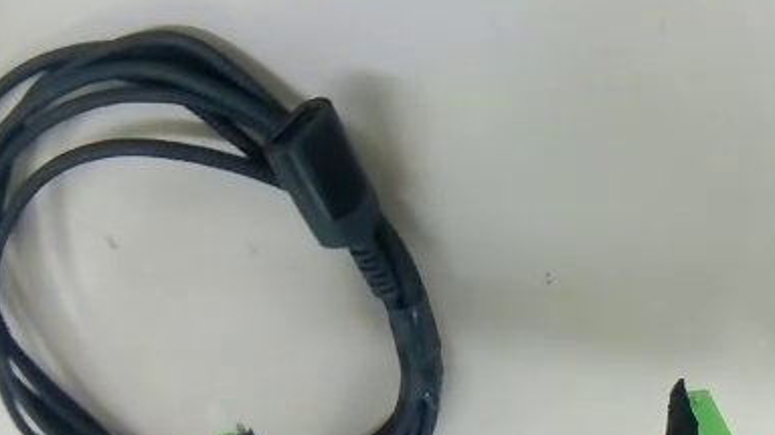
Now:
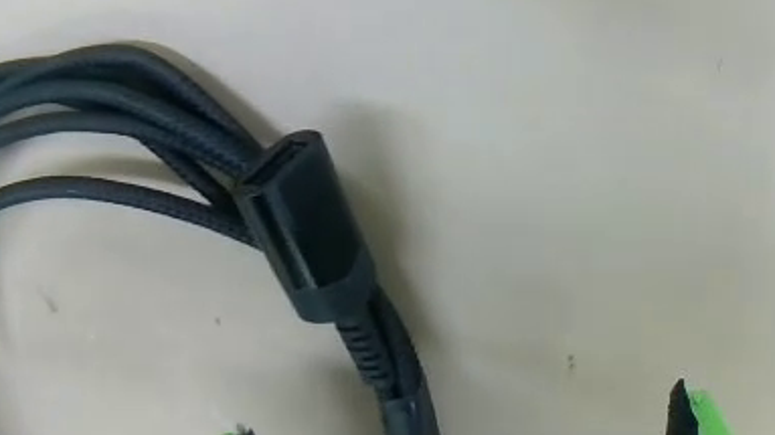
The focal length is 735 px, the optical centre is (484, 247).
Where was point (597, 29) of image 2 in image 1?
[557, 3]
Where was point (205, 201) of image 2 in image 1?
[241, 153]
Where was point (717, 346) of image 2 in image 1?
[675, 265]
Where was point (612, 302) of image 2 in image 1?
[580, 227]
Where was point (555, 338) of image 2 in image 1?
[534, 258]
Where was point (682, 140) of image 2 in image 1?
[634, 92]
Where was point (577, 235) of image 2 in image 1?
[548, 172]
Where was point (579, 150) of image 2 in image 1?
[546, 103]
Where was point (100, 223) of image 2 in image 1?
[153, 174]
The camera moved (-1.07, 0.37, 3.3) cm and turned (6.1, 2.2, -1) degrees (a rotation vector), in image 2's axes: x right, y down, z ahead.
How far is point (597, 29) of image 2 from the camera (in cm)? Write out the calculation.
In image 1: (557, 3)
Lens distortion: too large to triangulate
Depth ≈ 13.7 cm
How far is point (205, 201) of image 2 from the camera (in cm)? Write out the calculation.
In image 1: (241, 153)
Lens distortion: too large to triangulate
Depth ≈ 14.5 cm
